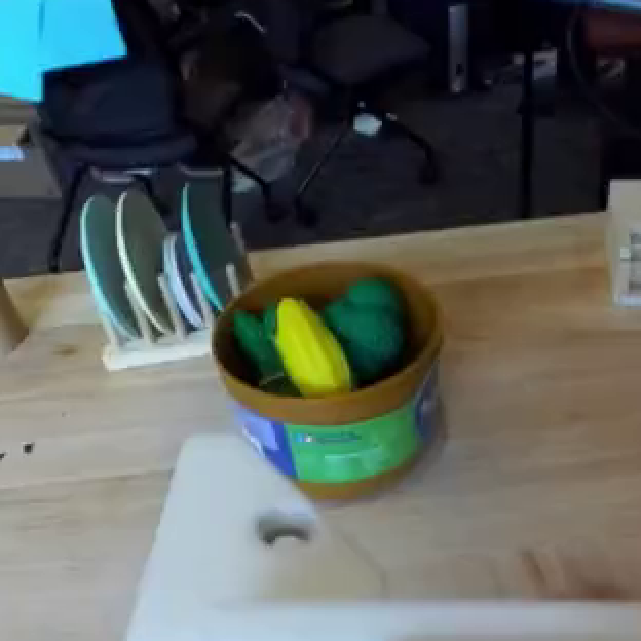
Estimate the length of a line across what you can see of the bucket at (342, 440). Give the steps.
Real span ~ 15.6 cm
Opposite edges: (327, 264), (327, 498)
Span in pixels = 498 - 264 = 234 px
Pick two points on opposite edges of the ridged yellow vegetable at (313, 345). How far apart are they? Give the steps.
Real span ~ 3.2 cm
Opposite edges: (283, 359), (334, 337)
Span in pixels = sqrt((334 - 283)**2 + (359 - 337)**2) = 56 px
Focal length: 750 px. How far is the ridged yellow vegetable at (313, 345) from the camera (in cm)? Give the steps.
Depth = focal length * real span / span in pixels = 750 * 3.2 / 56 = 42.9 cm
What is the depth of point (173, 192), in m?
2.777
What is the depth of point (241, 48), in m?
2.833
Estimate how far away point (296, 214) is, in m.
2.566
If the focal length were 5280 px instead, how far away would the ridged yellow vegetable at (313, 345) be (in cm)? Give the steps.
Depth = focal length * real span / span in pixels = 5280 * 3.2 / 56 = 301.7 cm
